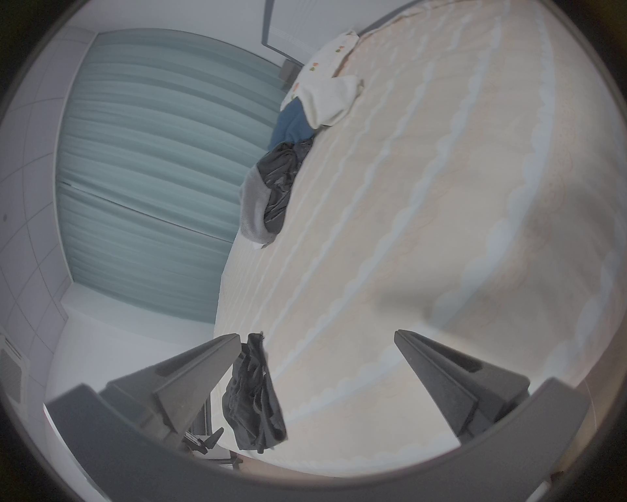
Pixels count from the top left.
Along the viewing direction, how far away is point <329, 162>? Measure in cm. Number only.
28.3
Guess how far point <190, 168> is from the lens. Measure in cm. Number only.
118.9
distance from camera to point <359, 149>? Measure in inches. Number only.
8.6
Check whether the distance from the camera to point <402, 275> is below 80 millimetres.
No.
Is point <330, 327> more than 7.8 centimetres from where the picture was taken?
Yes.
